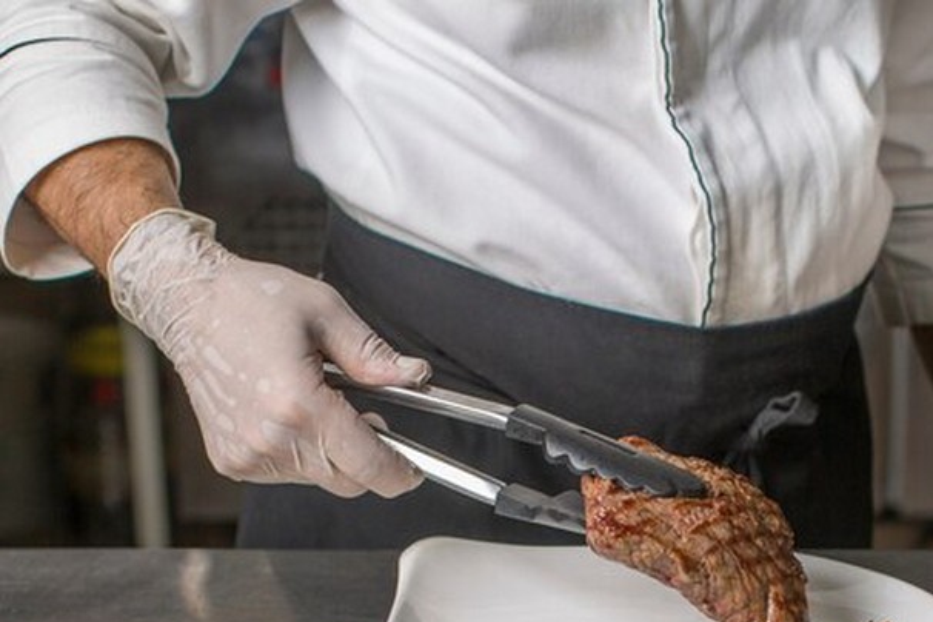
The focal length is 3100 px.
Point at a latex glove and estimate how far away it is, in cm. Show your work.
Location: (259, 357)
Endpoints: (130, 231), (401, 493)
Size in pixels = √((401 - 130)² + (493 - 231)²) = 377 px
Real size ≈ 19.9 cm
Distance from the camera = focal length × real size / size in pixels = 3100 × 19.9 / 377 = 163.6 cm
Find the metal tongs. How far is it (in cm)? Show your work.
Location: (535, 433)
Endpoints: (328, 384), (701, 494)
Size in pixels = √((701 - 328)² + (494 - 384)²) = 389 px
Real size ≈ 20.0 cm
Distance from the camera = focal length × real size / size in pixels = 3100 × 20.0 / 389 = 159.4 cm
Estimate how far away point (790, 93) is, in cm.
180.6
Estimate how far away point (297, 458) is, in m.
1.644
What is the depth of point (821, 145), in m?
1.804
